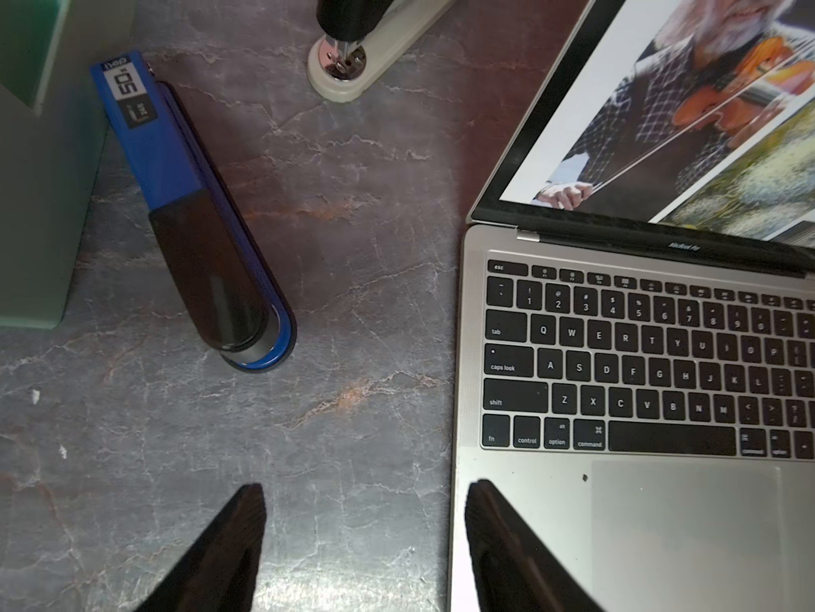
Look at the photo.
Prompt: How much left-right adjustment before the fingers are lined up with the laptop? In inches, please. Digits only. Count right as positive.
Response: 7.1

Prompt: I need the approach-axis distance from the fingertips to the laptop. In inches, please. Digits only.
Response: 4.1

